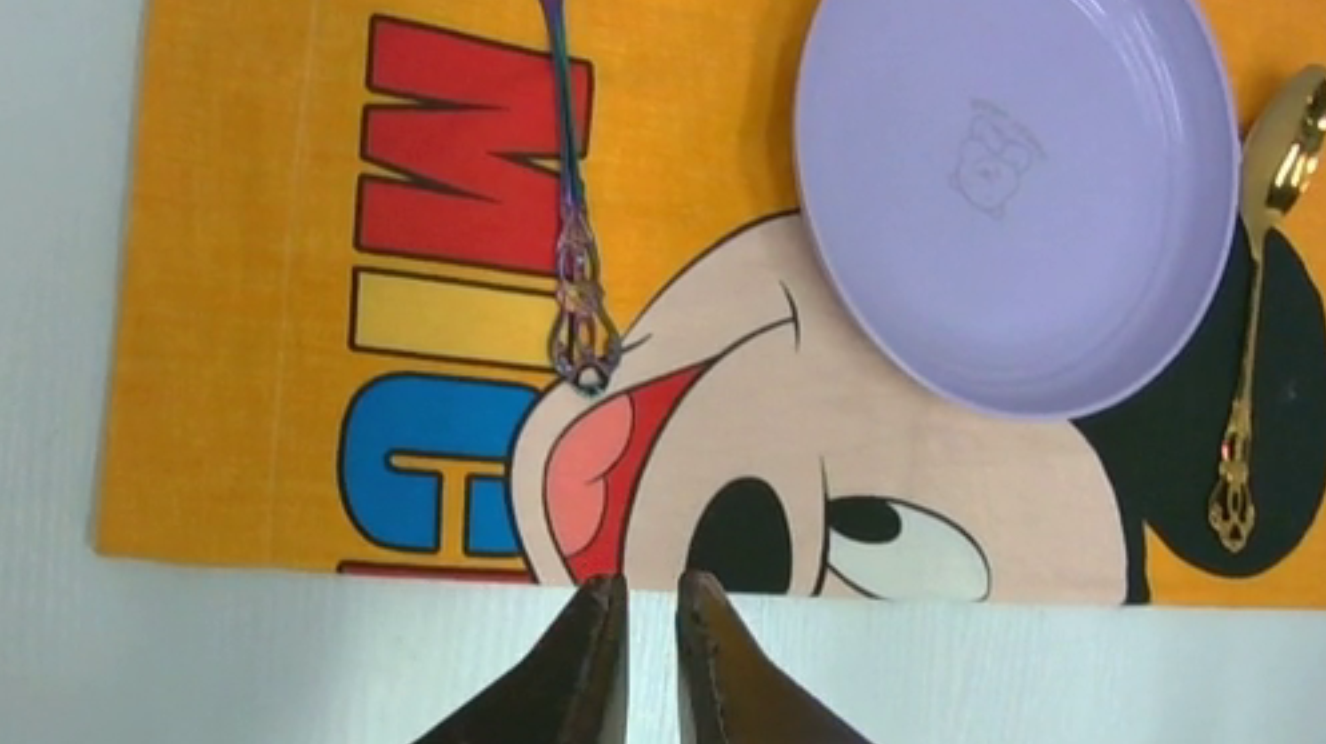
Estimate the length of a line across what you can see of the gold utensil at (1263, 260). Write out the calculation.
Real span ≈ 19.2 cm
Edge pixels: (1213, 525), (1299, 72)
Apparent span = sqrt((1299 - 1213)^2 + (525 - 72)^2) = 461 px
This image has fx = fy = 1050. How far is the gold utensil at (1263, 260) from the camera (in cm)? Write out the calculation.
Distance = focal length * real span / apparent span = 1050 * 19.2 / 461 = 43.7 cm
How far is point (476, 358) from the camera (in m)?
0.34
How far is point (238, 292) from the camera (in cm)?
31.9
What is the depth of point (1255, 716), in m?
0.46
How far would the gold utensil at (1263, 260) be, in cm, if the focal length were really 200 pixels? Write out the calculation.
Distance = focal length * real span / apparent span = 200 * 19.2 / 461 = 8.3 cm
